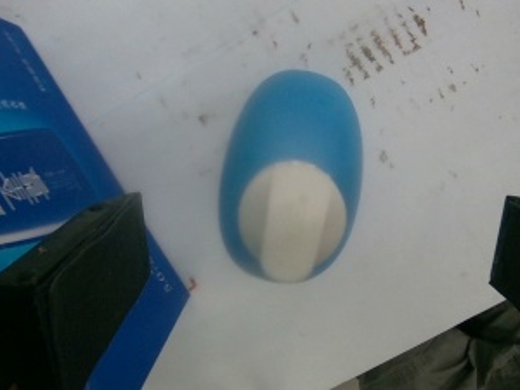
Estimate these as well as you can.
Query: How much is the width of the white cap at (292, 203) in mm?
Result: 31
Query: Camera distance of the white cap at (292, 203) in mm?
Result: 106
